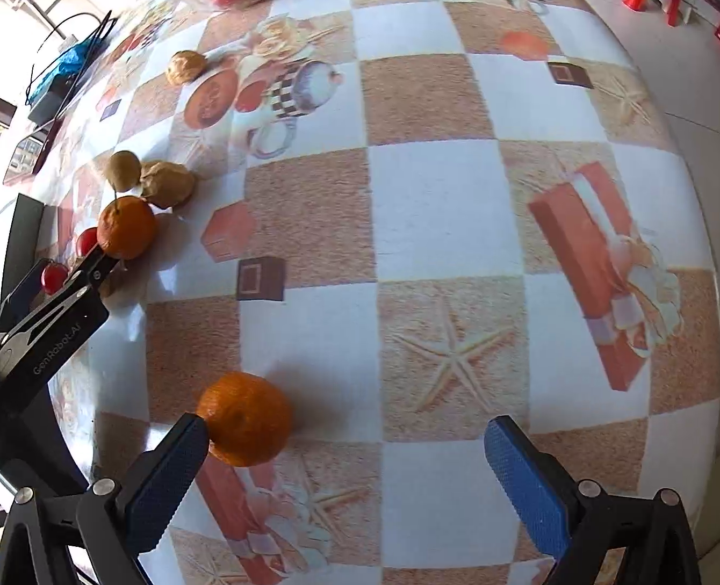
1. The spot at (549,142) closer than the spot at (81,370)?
yes
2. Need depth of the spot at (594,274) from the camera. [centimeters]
11.7
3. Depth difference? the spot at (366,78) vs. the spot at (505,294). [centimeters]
2.9
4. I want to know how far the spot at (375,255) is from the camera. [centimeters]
13.7
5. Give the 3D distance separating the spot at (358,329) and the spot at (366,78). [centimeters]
13.3
